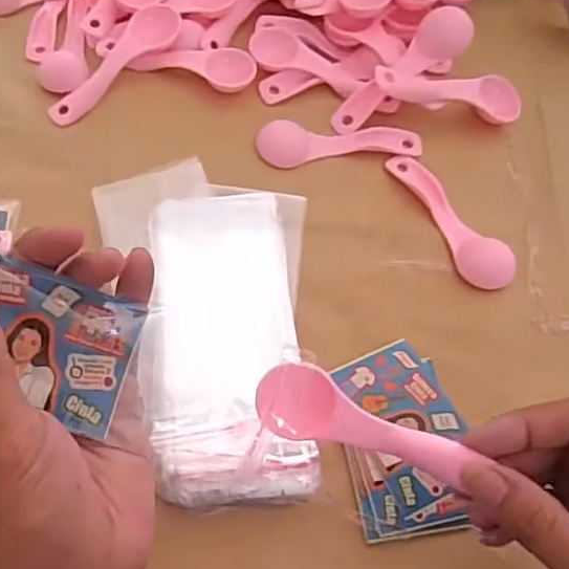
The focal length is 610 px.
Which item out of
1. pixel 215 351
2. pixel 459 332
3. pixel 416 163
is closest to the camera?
pixel 215 351

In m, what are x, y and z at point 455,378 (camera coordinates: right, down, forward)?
(0.100, 0.058, 0.380)

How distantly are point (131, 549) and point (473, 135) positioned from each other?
0.369m

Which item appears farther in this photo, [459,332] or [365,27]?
[365,27]

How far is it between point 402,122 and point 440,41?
60 millimetres

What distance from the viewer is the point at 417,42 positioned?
466mm

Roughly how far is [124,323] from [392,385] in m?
0.178

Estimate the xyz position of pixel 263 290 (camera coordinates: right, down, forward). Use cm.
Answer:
(-1.4, 0.5, 36.8)

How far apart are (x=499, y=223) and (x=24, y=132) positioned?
12.88 inches

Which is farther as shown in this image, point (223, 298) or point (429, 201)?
point (429, 201)

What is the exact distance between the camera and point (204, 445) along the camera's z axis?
315 millimetres

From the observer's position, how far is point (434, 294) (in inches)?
16.08

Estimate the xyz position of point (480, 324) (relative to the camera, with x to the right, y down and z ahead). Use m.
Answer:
(0.120, 0.027, 0.402)

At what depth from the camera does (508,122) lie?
0.475 m

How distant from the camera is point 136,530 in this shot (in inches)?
9.33

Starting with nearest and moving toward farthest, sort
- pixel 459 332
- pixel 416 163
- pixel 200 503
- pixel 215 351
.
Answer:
pixel 200 503
pixel 215 351
pixel 459 332
pixel 416 163

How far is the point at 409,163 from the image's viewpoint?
445mm

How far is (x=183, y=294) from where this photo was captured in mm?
358

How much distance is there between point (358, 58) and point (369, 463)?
0.295 meters

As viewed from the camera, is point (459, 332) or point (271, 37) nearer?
point (459, 332)

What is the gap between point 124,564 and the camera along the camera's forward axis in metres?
0.230

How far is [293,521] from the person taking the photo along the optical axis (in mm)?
318

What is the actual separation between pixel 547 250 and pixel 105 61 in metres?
0.324
